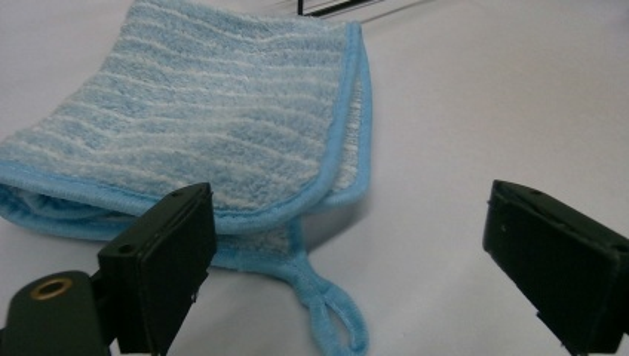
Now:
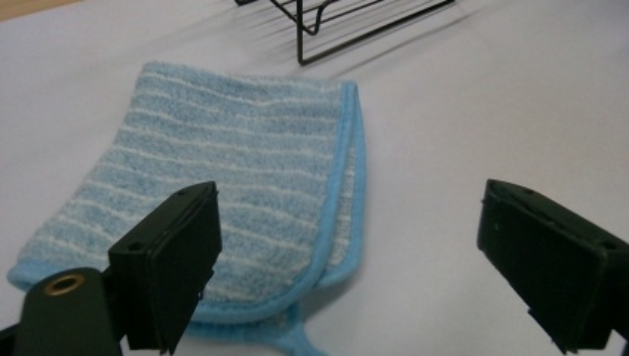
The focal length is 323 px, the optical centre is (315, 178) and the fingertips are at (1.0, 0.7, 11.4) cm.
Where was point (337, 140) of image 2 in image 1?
[343, 70]
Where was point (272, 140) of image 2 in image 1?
[273, 71]
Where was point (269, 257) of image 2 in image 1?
[272, 166]
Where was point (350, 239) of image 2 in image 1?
[358, 167]
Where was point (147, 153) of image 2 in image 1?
[137, 80]
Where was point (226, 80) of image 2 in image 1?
[224, 16]
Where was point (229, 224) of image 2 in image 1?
[227, 134]
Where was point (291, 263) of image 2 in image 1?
[297, 173]
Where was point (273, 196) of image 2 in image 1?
[276, 113]
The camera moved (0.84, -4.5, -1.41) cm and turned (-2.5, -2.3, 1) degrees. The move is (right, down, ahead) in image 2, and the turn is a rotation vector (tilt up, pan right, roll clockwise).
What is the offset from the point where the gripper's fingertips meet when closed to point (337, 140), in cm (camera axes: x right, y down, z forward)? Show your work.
Same point in image 1: (343, 70)
Lens distortion: small
With the camera's turn undone = (343, 70) rotated by (2.5, 2.3, -1) degrees = (355, 53)
Disparity in y = 53 − 140 = -87 px
Pixels from centre = 53 − 178 = -125 px
Depth = (focal length × move down − pixels from centre × move ahead) ÷ disparity = (323 × (-4.5) − (-125) × (-1.41)) ÷ (-87) = (-1453.5 − 176.25) ÷ (-87) = -1629.75 ÷ (-87) = 18.7 cm
Right of the camera = (x − centre x) × depth ÷ focal length = (337 − 315) × 18.7 ÷ 323 = 1.3 cm
Down from the camera = (y − centre y) × depth ÷ focal length = (140 − 178) × 18.7 ÷ 323 = -2.2 cm
Offset = (right, down, depth) − fingertips = (1.3, -2.2, 18.7) − (1.0, 0.7, 11.4) = (0.3, -2.9, 7.3) cm
Would closing now pinch that exact spot? no
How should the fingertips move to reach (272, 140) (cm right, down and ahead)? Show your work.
Same point in image 1: (273, 71)
Lens distortion: small
With the camera's turn undone = (273, 71) rotated by (2.5, 2.3, -1) degrees = (284, 56)
Disparity in y = 56 − 140 = -84 px
Pixels from centre = 56 − 178 = -122 px
Depth = (focal length × move down − pixels from centre × move ahead) ÷ disparity = (323 × (-4.5) − (-122) × (-1.41)) ÷ (-84) = (-1453.5 − 172.02) ÷ (-84) = -1625.52 ÷ (-84) = 19.4 cm
Right of the camera = (x − centre x) × depth ÷ focal length = (272 − 315) × 19.4 ÷ 323 = -2.6 cm
Down from the camera = (y − centre y) × depth ÷ focal length = (140 − 178) × 19.4 ÷ 323 = -2.3 cm
Offset = (right, down, depth) − fingertips = (-2.6, -2.3, 19.4) − (1.0, 0.7, 11.4) = (-3.6, -3.0, 8.0) cm
Would closing now pinch that exact spot? no
